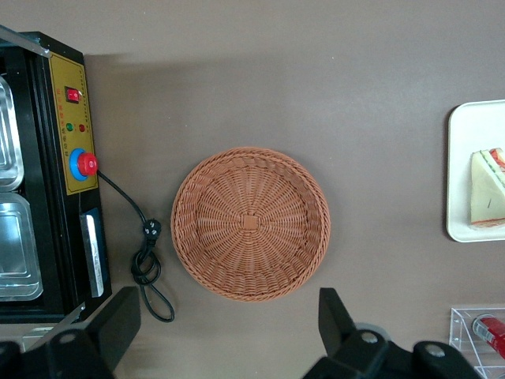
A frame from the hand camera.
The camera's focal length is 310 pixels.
How far must the arm move sideways so the gripper is aligned with the basket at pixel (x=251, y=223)?
Answer:
0.8 centimeters to the right
How far ahead along the tool axis is the basket from the TCP?
Answer:
~42.9 centimeters
